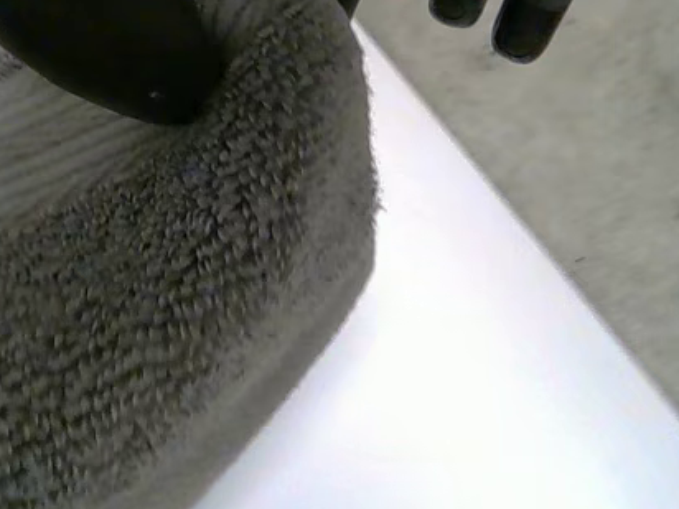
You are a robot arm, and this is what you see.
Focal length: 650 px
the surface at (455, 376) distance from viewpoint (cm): 42.3
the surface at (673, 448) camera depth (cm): 53.7
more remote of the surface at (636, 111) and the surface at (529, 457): surface at (636, 111)
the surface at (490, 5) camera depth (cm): 57.3
